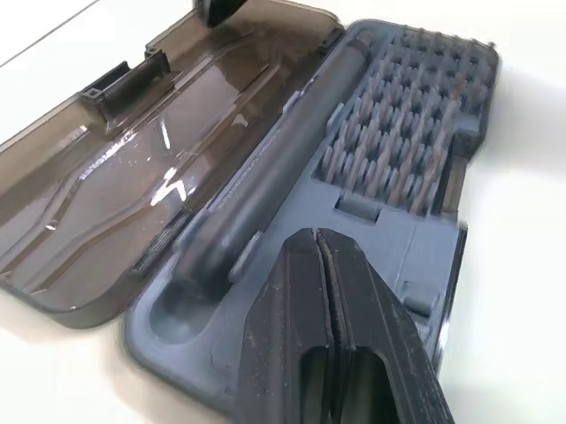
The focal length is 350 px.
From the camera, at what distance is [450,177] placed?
13.1cm

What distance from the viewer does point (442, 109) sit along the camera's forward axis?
0.462ft

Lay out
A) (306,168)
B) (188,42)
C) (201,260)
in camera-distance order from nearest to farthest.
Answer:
1. (201,260)
2. (306,168)
3. (188,42)

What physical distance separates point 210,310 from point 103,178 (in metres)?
0.074

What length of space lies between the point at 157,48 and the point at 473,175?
0.524ft

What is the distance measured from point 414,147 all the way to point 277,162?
0.055 metres

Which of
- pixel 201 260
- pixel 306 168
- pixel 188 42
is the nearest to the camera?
pixel 201 260

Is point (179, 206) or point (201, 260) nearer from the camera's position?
point (201, 260)

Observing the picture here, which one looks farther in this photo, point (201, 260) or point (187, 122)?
point (187, 122)

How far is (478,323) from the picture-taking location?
0.106 meters

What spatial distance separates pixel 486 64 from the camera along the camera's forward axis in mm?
158

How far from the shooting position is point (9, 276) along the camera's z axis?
0.371ft

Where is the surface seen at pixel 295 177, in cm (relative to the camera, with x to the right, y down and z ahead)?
(0.5, -1.3, 12.5)

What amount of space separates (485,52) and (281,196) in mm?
128

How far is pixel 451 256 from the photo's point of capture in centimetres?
11.0

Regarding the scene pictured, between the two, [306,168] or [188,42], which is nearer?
[306,168]

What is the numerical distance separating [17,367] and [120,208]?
0.060 m

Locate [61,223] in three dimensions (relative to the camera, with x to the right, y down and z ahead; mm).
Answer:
(-84, 4, 131)

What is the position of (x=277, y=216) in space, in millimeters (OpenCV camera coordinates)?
(-2, 1, 117)

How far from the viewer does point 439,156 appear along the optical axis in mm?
130

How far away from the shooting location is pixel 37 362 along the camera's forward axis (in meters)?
0.101

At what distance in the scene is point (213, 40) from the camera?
194mm

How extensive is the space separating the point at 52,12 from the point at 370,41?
210 millimetres
